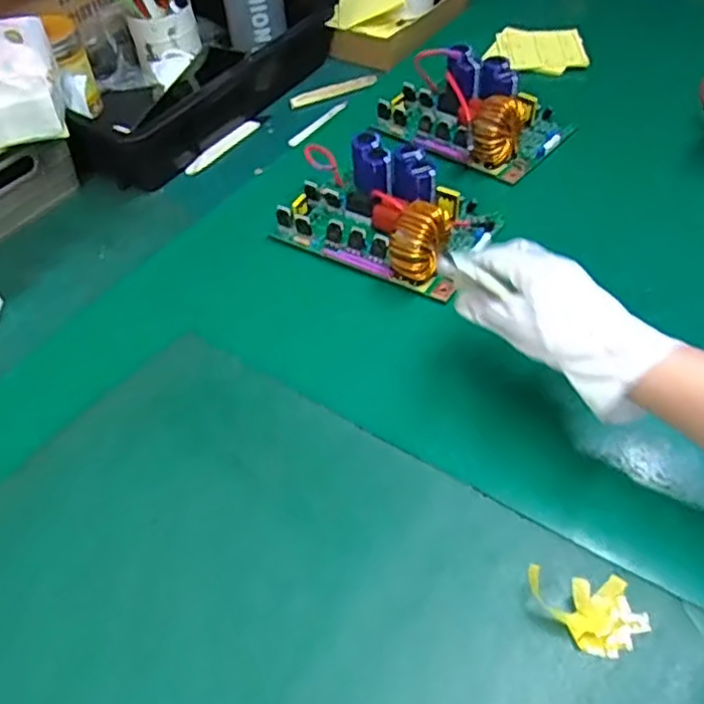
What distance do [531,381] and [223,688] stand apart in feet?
1.006

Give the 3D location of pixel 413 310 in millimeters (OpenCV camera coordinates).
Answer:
(53, -36, 577)

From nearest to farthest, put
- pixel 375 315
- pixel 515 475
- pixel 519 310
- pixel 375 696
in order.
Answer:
pixel 375 696, pixel 519 310, pixel 515 475, pixel 375 315

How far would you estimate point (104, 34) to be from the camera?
0.844m

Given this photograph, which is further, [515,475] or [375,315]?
[375,315]

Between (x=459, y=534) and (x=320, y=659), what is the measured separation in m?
0.117

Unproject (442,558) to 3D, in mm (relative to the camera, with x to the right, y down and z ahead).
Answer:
(58, 132, 432)

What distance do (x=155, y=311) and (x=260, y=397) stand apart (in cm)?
14.8

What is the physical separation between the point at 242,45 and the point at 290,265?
38.9 cm

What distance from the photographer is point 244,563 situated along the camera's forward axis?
443 millimetres

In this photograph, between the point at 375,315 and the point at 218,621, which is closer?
the point at 218,621

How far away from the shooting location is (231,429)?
0.519m

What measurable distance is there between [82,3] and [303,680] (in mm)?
842

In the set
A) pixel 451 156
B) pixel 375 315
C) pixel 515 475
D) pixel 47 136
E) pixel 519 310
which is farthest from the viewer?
pixel 451 156

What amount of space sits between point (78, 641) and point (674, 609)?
1.194 feet

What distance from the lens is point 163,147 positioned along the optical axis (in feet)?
2.393

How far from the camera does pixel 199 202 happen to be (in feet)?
2.335

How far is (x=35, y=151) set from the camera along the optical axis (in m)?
0.681

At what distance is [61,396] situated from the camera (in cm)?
56.1

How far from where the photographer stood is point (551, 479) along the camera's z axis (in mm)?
503

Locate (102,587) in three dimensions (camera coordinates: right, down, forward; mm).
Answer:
(-163, 154, 439)

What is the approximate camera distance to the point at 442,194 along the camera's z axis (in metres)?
0.637
